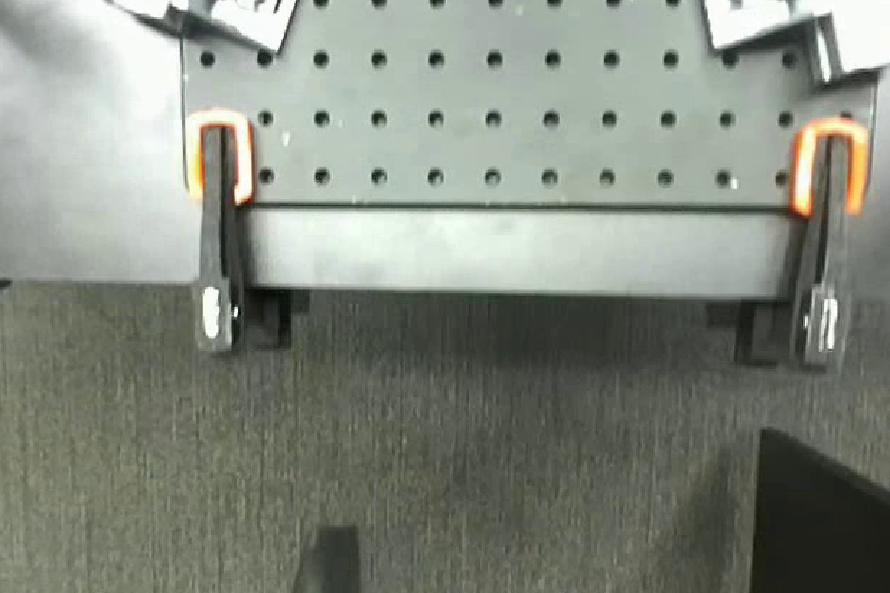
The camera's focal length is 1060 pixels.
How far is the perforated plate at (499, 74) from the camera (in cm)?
46.6
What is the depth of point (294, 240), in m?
0.49
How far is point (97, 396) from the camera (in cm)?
128.0
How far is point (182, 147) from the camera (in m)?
0.48
